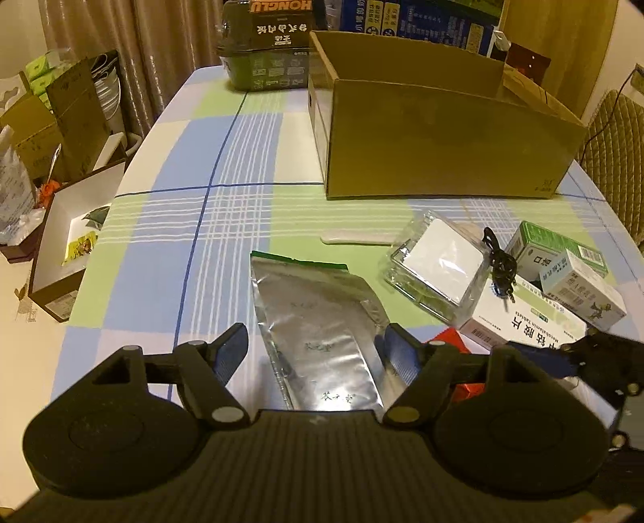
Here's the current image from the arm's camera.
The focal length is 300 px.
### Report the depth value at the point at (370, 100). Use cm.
21.5

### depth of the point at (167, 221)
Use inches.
10.9

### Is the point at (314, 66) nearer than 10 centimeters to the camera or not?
no

